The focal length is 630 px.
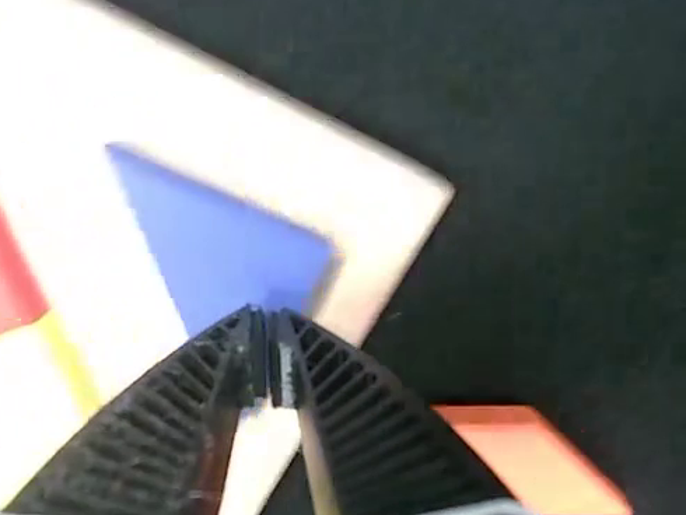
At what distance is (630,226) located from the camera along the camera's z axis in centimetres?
13.1

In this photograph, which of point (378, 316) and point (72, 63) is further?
point (378, 316)

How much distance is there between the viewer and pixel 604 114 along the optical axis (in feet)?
0.401

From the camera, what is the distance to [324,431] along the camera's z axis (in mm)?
96

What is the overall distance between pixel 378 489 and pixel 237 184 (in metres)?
0.064

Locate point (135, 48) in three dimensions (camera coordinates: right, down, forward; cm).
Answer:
(-3.7, -3.8, 11.2)

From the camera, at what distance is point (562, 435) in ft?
0.493

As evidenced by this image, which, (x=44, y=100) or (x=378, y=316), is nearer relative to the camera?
(x=44, y=100)

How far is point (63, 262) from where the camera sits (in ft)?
0.421

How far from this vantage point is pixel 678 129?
0.407 feet

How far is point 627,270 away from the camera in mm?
135

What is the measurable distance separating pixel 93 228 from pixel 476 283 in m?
0.080

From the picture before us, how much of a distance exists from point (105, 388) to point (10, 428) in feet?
0.081

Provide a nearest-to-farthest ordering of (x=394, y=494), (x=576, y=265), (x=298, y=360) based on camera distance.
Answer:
(x=394, y=494) < (x=298, y=360) < (x=576, y=265)

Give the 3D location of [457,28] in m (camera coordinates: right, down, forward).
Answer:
(0.020, -0.041, 0.115)

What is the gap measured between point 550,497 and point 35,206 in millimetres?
127

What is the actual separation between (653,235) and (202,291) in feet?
0.302

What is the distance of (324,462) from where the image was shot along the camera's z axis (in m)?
0.091

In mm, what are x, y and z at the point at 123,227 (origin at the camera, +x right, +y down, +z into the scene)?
(-44, -6, 126)

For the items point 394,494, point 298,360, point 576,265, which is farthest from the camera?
point 576,265

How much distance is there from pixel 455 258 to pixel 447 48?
1.63 inches

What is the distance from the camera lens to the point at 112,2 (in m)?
0.110
